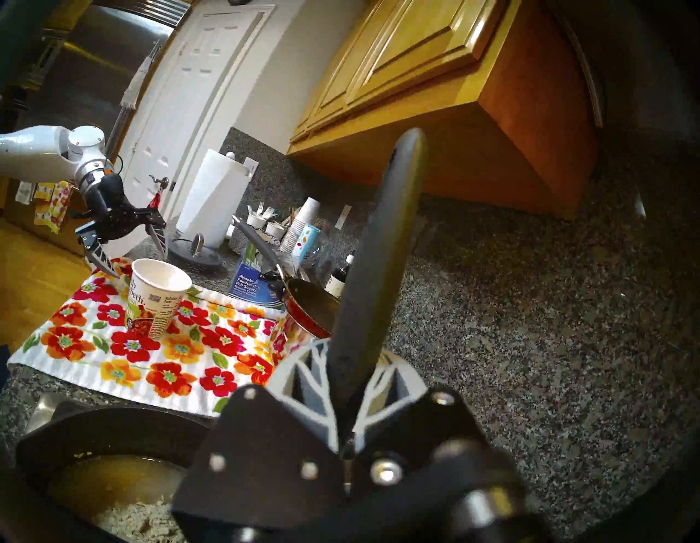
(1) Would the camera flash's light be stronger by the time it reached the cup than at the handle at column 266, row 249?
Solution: yes
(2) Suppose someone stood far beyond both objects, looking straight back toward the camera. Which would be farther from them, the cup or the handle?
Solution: the cup
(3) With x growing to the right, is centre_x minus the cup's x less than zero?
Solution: no
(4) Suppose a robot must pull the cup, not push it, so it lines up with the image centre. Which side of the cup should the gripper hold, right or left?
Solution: right
